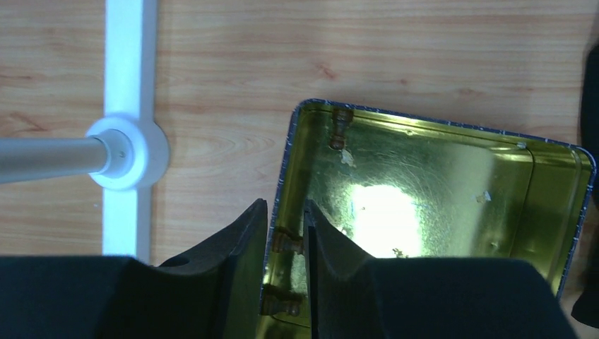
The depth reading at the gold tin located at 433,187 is 22.4 centimeters.
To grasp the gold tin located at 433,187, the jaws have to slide right.
